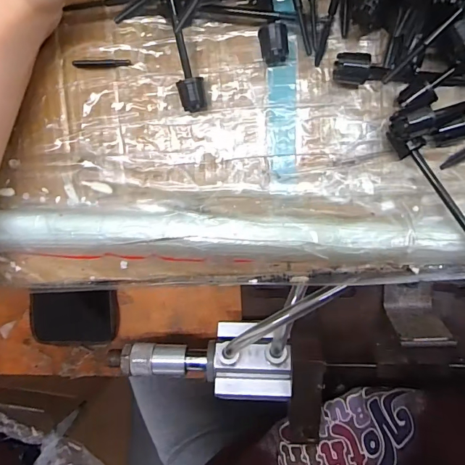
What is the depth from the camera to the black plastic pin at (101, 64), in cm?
23.0
